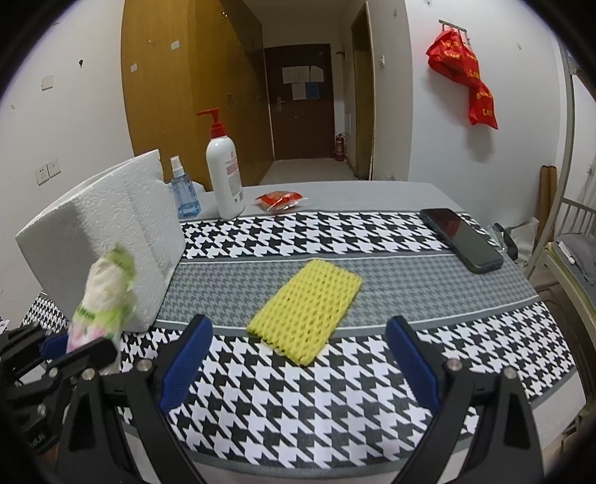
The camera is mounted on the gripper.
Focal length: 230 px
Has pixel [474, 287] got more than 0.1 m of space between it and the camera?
Yes
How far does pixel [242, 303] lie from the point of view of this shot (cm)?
Looks like 23.8 cm.
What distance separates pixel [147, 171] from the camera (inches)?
It's 8.7 in away.
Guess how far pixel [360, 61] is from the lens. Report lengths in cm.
Somewhere near 182.2 cm.
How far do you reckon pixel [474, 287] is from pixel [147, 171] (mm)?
It's about 427 mm.
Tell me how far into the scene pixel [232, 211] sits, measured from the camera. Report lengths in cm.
Somewhere near 39.2 cm.
